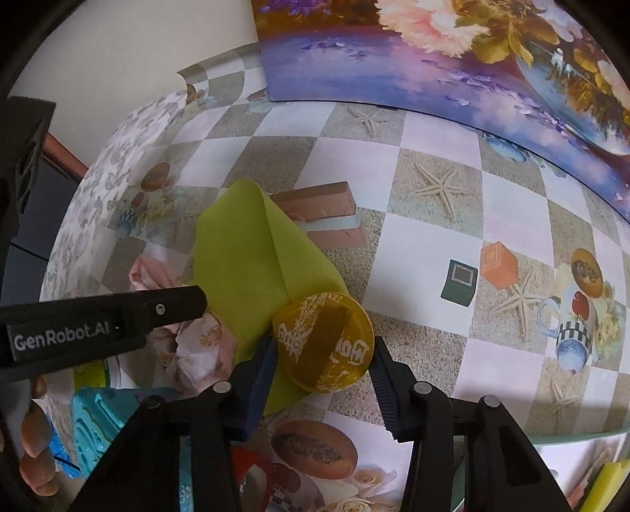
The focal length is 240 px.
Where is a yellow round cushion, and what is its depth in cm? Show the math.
Location: (323, 341)
Edge pixels: (278, 352), (374, 332)
Apparent size = √((374 - 278)² + (352 - 332)²) = 98 px
Actual size ≈ 4.7 cm
Distance = focal length · actual size / apparent size = 240 · 4.7 / 98 = 11.5 cm
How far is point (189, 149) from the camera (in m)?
0.210
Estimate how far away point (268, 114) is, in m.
0.199
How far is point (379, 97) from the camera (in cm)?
16.5
